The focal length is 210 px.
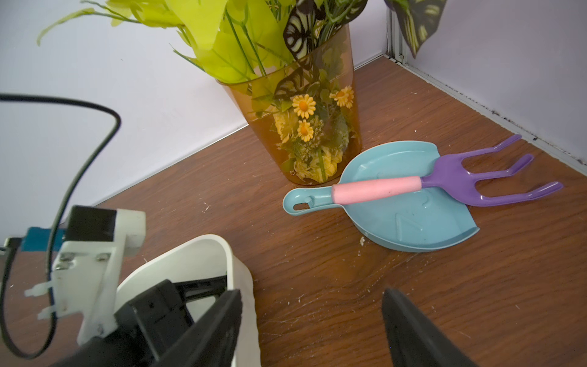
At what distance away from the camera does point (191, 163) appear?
526 millimetres

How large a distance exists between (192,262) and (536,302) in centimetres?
33.6

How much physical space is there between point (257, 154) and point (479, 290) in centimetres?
38.3

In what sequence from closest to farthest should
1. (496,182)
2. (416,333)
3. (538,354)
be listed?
(416,333), (538,354), (496,182)

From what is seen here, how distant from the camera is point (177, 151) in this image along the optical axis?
21.00 inches

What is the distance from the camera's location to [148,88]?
1.442 feet

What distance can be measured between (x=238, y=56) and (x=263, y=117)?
0.06 metres

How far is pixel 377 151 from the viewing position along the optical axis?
0.29 meters

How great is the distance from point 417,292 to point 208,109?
0.50 meters

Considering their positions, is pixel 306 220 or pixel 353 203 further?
pixel 306 220

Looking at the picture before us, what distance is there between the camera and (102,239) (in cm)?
16.4

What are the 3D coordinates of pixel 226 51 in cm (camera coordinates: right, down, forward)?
(-6.2, -11.5, 19.7)

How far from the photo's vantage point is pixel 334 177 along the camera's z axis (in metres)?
0.32

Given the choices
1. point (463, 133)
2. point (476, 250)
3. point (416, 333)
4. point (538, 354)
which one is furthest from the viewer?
point (463, 133)

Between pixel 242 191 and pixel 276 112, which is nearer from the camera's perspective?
pixel 276 112

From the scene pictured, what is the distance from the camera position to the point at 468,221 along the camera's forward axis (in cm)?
20.5

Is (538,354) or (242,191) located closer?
(538,354)

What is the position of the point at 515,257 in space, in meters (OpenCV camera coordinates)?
(0.201, 0.062, 0.176)

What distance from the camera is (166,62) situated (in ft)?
1.37

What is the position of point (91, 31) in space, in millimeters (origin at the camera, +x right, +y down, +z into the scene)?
(-345, -242, 373)

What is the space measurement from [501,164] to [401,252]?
15.4 cm

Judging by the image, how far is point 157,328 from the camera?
13.7cm

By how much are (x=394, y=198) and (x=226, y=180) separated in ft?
1.03
